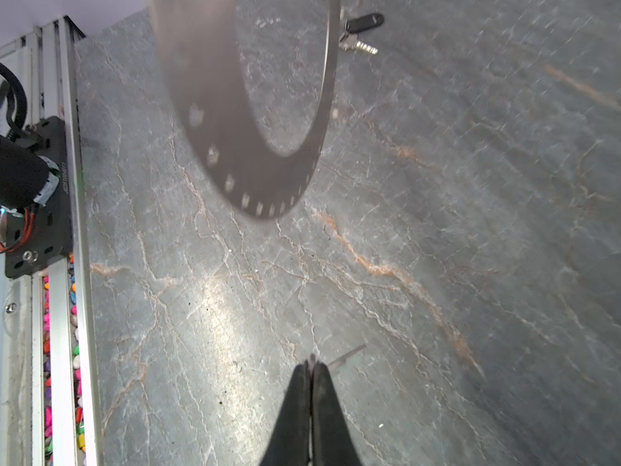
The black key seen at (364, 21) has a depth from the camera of 13.5 in.
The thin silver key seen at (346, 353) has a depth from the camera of 9.2 in.
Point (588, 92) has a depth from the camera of 10.6 in.
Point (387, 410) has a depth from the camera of 8.5 in.
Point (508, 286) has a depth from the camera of 9.0 in.
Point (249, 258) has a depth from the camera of 10.7 in.
